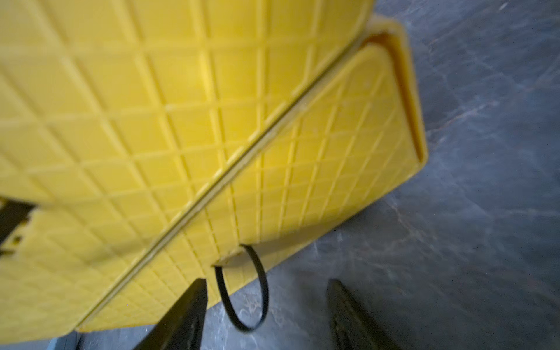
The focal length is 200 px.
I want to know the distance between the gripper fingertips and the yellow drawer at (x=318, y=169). 0.061 metres
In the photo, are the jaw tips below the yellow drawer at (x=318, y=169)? yes
